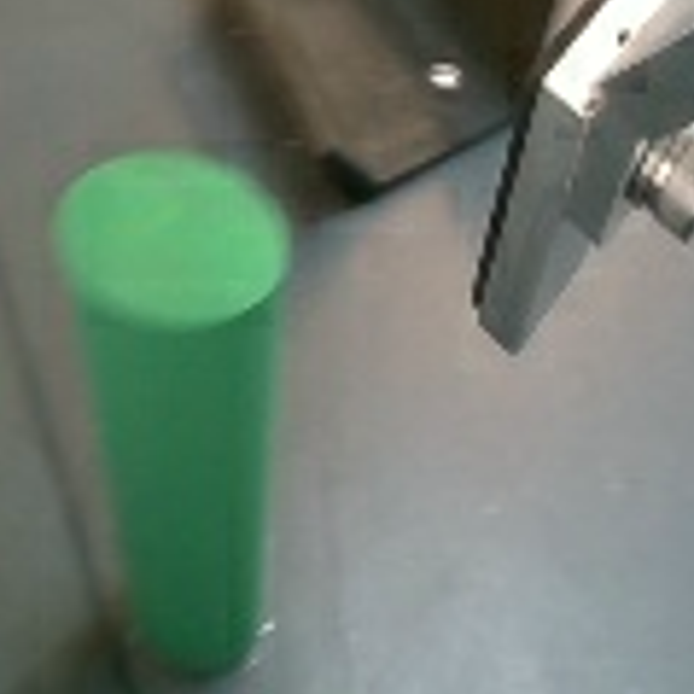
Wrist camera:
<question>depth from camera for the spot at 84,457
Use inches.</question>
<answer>12.1 in, roughly.</answer>
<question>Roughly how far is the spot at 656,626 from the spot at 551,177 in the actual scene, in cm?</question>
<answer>I'd say 22.1 cm.</answer>
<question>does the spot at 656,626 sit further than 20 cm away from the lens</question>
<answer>Yep.</answer>
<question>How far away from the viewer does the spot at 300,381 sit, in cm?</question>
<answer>It's roughly 32.9 cm from the lens.</answer>
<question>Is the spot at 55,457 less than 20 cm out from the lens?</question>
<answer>Nope.</answer>
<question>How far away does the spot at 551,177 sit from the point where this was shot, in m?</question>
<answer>0.115 m, roughly.</answer>
